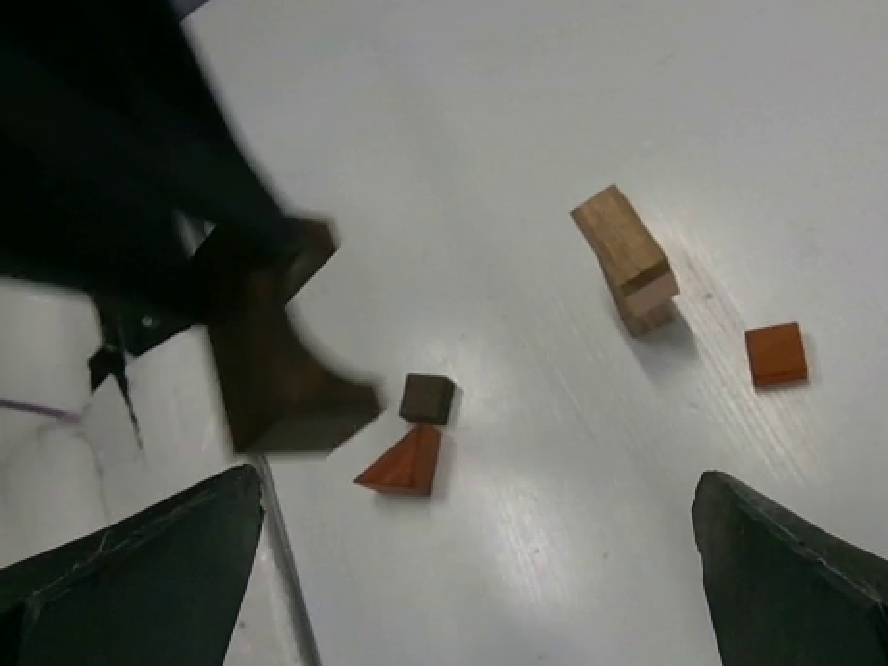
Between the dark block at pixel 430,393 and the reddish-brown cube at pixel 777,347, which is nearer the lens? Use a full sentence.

Between the reddish-brown cube at pixel 777,347 and the dark block at pixel 430,393, the one that comes first in depth is the reddish-brown cube.

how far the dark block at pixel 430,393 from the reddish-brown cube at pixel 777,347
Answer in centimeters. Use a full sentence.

The real-world distance between the dark block at pixel 430,393 and the reddish-brown cube at pixel 777,347 is approximately 21.4 cm.

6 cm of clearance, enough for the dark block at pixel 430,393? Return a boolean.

true

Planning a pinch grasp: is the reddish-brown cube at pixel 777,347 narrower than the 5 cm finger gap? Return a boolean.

true

